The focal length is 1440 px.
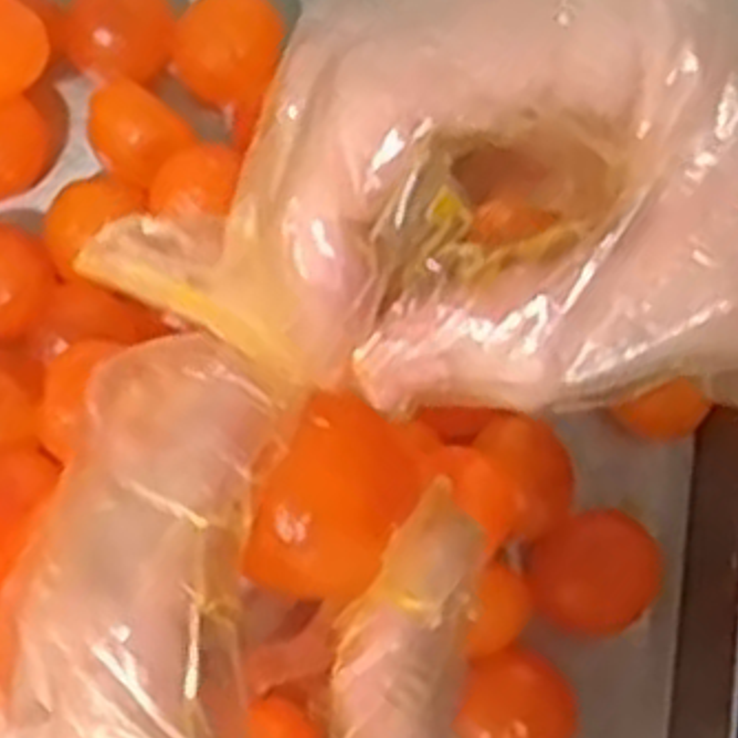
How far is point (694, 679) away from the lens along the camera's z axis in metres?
0.39

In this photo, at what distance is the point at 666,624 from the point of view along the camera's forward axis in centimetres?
39.0

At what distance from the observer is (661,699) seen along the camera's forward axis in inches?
15.27

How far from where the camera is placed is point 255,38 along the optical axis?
15.35 inches

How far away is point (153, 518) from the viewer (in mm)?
190

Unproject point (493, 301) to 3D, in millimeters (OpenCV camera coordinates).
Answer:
(17, -9, 198)

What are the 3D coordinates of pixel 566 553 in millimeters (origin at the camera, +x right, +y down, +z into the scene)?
(49, 46, 372)

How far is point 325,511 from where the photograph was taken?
211 millimetres

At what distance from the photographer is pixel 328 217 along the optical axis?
0.19m

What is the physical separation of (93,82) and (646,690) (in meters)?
0.22

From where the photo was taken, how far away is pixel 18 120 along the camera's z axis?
388 mm

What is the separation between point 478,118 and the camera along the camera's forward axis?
0.18 metres

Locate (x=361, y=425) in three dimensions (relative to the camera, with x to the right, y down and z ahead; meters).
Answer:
(-0.001, 0.008, 0.217)
